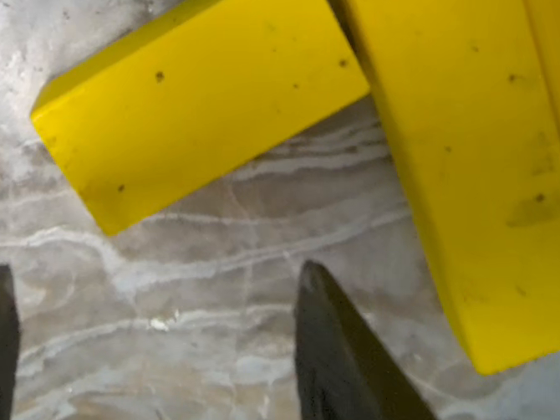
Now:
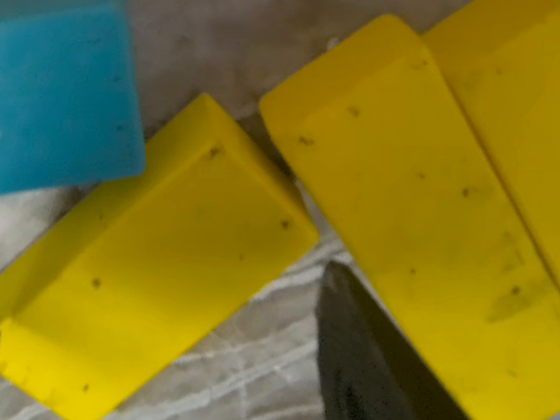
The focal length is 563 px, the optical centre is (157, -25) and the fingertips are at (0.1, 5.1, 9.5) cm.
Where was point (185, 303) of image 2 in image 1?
[235, 120]
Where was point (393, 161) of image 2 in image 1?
[452, 26]
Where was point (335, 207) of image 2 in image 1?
[390, 63]
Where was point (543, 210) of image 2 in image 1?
out of view
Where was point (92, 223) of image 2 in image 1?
[164, 25]
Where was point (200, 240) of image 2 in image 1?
[262, 59]
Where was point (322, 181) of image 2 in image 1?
[383, 34]
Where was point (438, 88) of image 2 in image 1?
out of view
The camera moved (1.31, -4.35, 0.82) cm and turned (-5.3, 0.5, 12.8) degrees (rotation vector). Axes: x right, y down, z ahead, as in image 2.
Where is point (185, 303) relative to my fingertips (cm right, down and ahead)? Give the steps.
Match in image 1: (235, 120)
Lens distortion: small
Without the rotation = (235, 120) rotated by (5.3, -0.5, -12.8) degrees = (253, 46)
Shift in y = 46 − 303 = -257 px
Pixels from centre = 46 − (-25) = 71 px
Depth = (focal length × move down − pixels from centre × move ahead) / shift = (563 × (-4.35) − 71 × 0.82) / (-257) = (-2449.05 − 58.22) / (-257) = -2507.27 / (-257) = 9.8 cm
Right of the camera ≈ 0.5 cm
Down from the camera ≈ 5.3 cm
Offset = (right, down, depth) − fingertips = (0.5, 5.3, 9.8) − (0.1, 5.1, 9.5) = (0.4, 0.2, 0.3) cm
Would the fingertips close on that exact spot? yes
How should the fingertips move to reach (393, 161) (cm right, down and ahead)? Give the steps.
Match in image 1: (452, 26)
Lens distortion: small
Without the rotation = (452, 26) rotated by (5.3, -0.5, -12.8) degrees = (444, -92)
Shift in y = -92 − 161 = -253 px
Pixels from centre = -92 − (-25) = -67 px
Depth = (focal length × move down − pixels from centre × move ahead) / shift = (563 × (-4.35) − (-67) × 0.82) / (-253) = (-2449.05 − (-54.94)) / (-253) = -2394.11 / (-253) = 9.5 cm
Right of the camera ≈ 4.0 cm
Down from the camera ≈ 2.9 cm
Offset = (right, down, depth) − fingertips = (4.0, 2.9, 9.5) − (0.1, 5.1, 9.5) = (3.9, -2.2, 0.0) cm
Would the fingertips close on that exact spot? no
